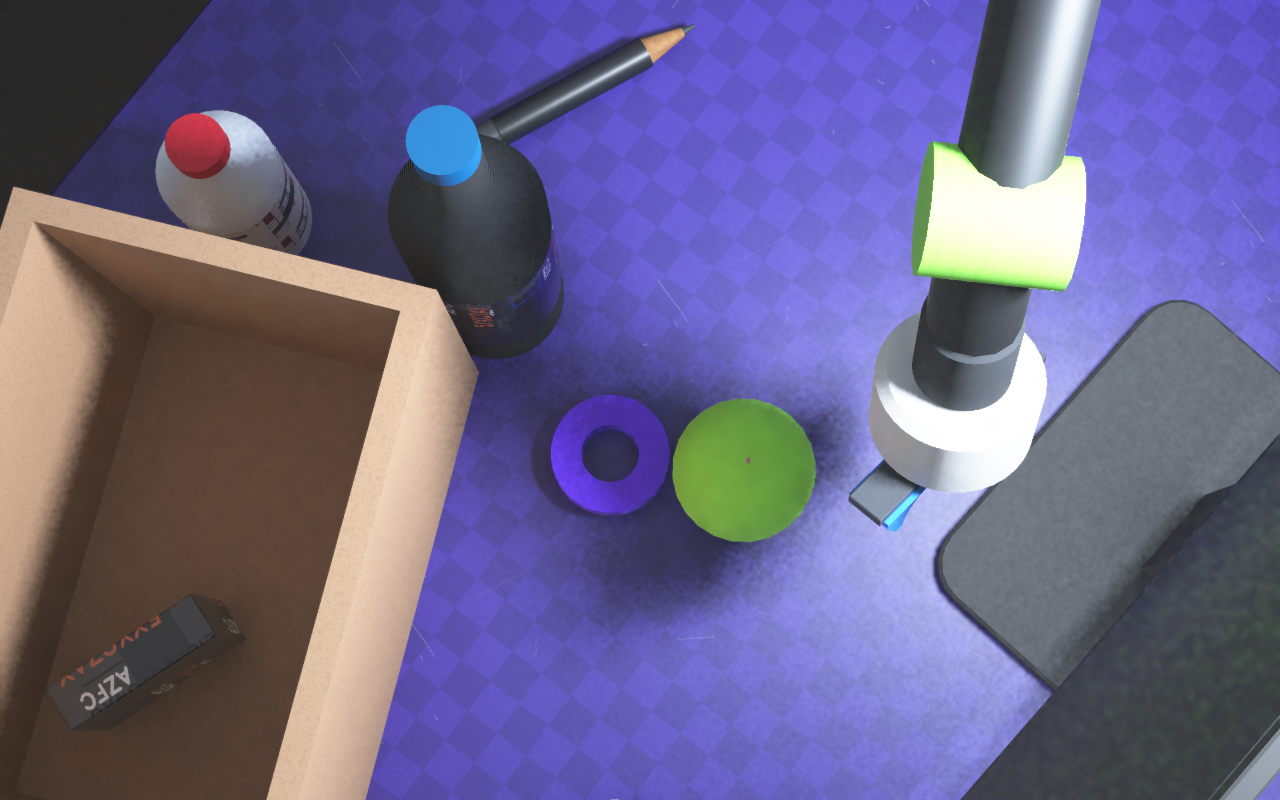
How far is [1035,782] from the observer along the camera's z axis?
0.791 m

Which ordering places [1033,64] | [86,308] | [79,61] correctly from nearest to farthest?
1. [1033,64]
2. [86,308]
3. [79,61]

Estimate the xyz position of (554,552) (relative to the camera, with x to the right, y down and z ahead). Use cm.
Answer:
(-4.8, 8.5, 105.5)

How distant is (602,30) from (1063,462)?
1.192ft

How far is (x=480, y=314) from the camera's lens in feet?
3.107

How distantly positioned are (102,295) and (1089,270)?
54.6cm

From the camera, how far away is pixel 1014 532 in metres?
1.047

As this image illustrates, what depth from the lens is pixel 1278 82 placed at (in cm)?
109.7

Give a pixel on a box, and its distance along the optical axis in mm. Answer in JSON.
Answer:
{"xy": [145, 664], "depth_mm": 971}

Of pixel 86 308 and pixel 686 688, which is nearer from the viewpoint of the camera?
pixel 86 308

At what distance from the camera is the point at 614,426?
41.45 inches

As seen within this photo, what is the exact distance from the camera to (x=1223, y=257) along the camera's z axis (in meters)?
1.081

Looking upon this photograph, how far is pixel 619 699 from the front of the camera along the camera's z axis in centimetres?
104.3

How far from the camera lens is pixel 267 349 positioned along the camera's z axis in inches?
42.16

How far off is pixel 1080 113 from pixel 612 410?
1.063 feet

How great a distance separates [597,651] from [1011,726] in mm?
232

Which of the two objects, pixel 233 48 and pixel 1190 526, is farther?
pixel 233 48

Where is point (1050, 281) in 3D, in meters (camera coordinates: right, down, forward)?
(0.154, -0.044, 0.708)
